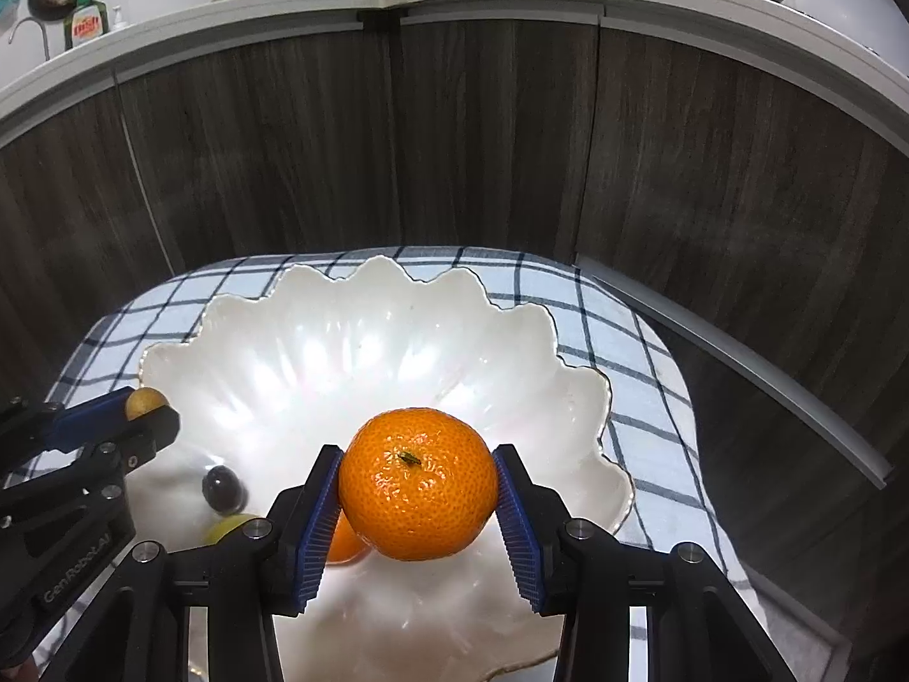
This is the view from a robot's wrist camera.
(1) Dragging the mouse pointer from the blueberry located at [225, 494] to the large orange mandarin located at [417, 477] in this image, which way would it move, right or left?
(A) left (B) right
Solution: (B)
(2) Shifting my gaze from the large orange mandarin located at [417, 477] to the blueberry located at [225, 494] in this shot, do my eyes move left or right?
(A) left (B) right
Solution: (A)
